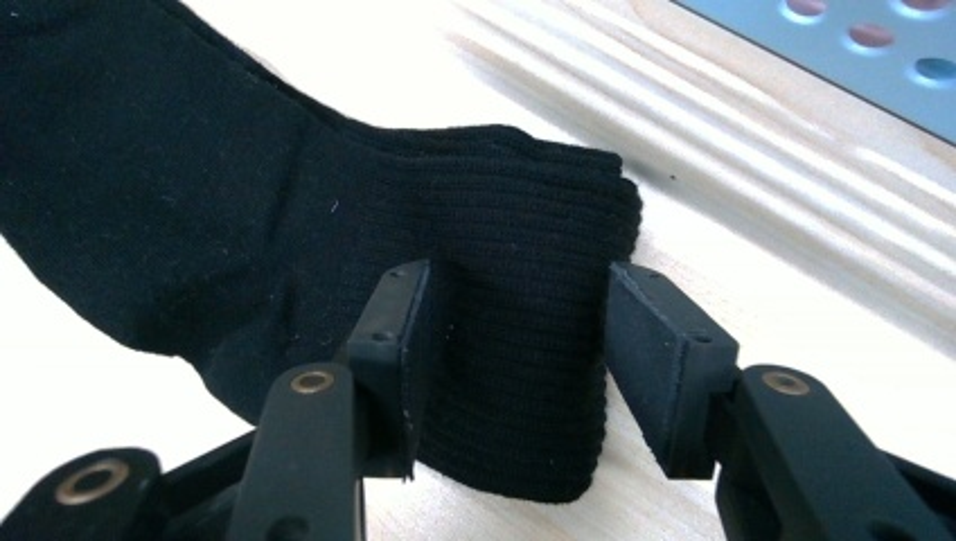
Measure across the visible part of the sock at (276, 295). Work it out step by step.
Actual size: about 8.7 cm
Edge pixels: (238, 411), (335, 120)
Apparent size = sqrt((335 - 238)^2 + (411 - 120)^2) = 307 px
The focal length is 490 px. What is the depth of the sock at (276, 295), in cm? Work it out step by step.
Distance from the camera = focal length * actual size / apparent size = 490 * 8.7 / 307 = 13.9 cm
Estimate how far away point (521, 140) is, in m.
0.112
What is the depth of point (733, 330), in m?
0.130
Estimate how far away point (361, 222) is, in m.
0.131
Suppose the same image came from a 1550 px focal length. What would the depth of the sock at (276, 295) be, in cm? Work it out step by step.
Distance from the camera = focal length * actual size / apparent size = 1550 * 8.7 / 307 = 43.9 cm
